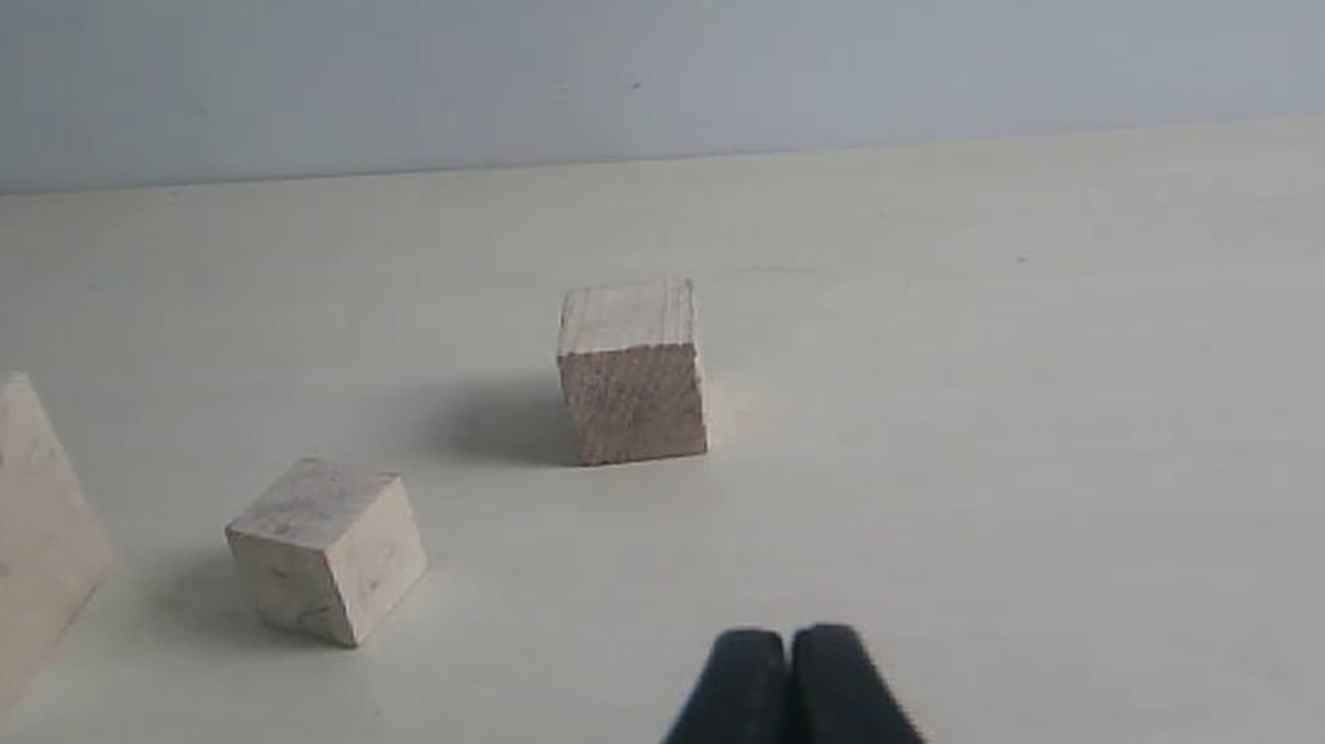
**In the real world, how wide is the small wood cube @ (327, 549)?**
To fit around the small wood cube @ (327, 549), the fingers should spread 0.061 metres.

